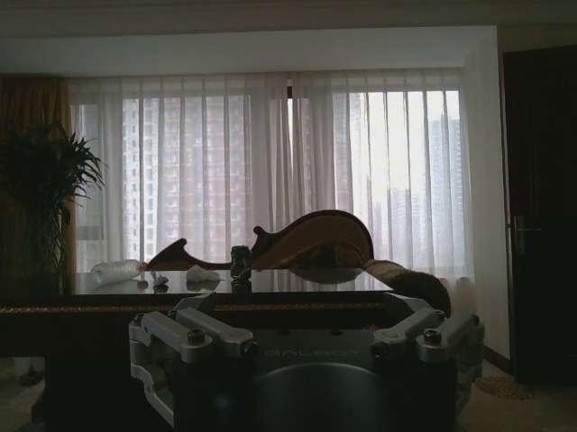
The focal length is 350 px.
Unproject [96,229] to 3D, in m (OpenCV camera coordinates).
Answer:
(-1.683, 0.101, 3.113)

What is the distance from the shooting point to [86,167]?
8.891ft

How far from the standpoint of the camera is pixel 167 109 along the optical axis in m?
3.117

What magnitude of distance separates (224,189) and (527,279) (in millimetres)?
2307

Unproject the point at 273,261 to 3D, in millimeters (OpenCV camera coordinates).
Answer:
(-79, 302, 2434)

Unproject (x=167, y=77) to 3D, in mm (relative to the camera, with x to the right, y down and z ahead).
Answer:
(-1051, -1251, 3122)

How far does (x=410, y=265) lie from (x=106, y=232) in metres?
2.674

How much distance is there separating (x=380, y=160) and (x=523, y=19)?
1.343 meters

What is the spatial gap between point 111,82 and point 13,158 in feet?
4.059

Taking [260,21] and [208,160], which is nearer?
[260,21]

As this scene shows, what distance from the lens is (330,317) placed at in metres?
0.830

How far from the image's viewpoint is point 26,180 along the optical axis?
2304 millimetres

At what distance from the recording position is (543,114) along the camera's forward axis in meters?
2.033

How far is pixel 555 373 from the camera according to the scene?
2.014 metres

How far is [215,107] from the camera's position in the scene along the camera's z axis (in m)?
3.114

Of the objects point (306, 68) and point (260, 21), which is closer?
point (260, 21)

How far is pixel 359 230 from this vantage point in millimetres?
2444

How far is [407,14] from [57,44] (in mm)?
2313

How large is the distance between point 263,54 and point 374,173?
1.346m

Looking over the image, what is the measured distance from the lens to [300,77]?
10.288 ft
